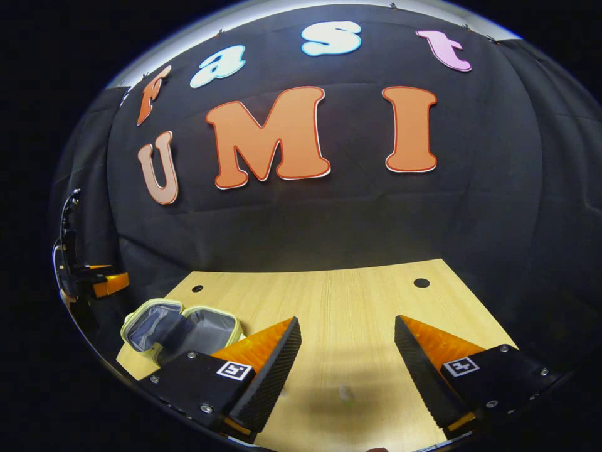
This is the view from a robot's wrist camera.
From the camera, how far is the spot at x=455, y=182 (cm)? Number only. 47.2
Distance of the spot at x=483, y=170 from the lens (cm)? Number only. 42.2
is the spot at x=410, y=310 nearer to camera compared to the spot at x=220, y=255 yes
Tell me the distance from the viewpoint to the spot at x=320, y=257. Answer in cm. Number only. 68.6
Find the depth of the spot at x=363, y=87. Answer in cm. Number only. 39.9
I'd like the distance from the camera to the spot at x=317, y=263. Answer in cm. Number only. 70.2
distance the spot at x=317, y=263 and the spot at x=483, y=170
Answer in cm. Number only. 68.4
